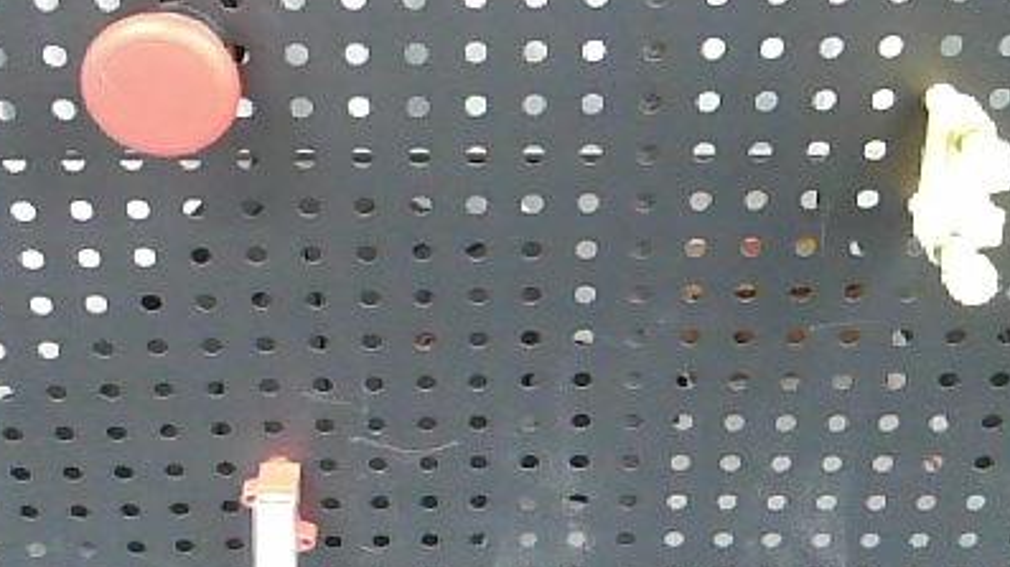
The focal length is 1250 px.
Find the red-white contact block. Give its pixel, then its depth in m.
(281, 532), 0.383 m
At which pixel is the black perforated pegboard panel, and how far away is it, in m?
(291, 133), 0.342 m
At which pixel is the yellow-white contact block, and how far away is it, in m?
(968, 163), 0.309 m
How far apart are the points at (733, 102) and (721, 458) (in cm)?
12.4
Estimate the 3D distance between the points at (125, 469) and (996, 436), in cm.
27.3
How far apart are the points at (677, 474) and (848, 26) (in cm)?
15.6
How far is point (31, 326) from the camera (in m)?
0.369
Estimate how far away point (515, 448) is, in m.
0.394
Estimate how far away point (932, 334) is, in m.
0.378
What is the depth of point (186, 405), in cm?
38.2
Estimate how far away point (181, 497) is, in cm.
39.9
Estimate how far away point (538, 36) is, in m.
0.331
